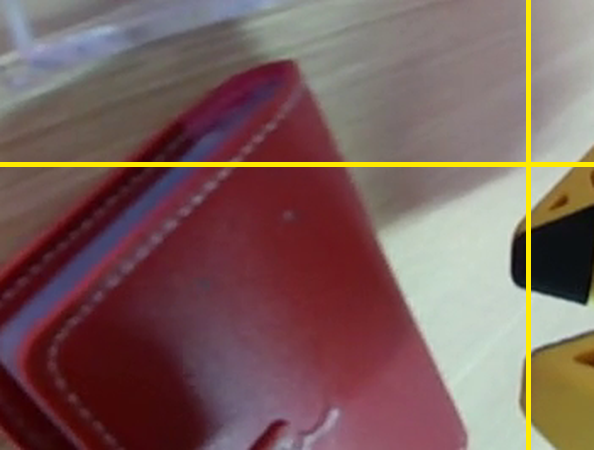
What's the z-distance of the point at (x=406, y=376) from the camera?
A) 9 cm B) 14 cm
B
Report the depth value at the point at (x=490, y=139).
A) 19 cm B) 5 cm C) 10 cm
A
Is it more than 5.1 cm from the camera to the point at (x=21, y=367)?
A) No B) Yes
B
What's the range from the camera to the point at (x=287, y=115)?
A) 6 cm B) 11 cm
B
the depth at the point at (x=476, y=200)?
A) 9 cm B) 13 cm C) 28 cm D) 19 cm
D
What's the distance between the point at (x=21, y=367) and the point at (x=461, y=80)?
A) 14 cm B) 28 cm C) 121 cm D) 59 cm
A
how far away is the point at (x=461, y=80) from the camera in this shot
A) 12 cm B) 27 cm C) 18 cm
C
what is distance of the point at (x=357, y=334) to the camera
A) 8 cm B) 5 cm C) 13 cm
C
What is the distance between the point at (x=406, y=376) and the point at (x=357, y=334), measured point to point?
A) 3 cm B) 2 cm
B
